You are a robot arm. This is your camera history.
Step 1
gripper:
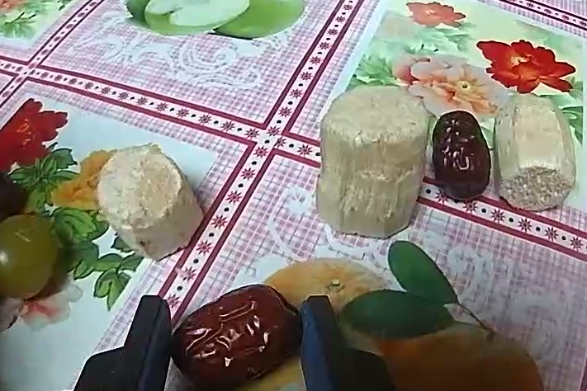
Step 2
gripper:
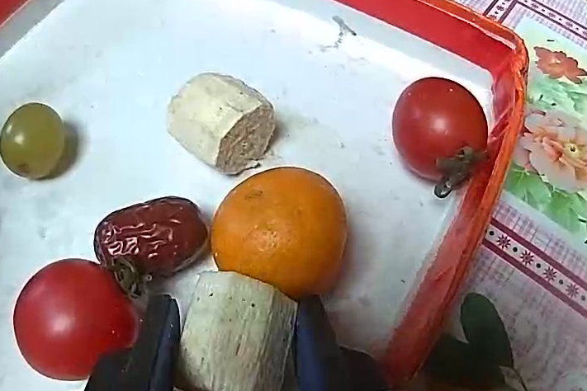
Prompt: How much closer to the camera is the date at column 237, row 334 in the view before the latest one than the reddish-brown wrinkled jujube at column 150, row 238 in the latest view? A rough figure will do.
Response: 2 cm

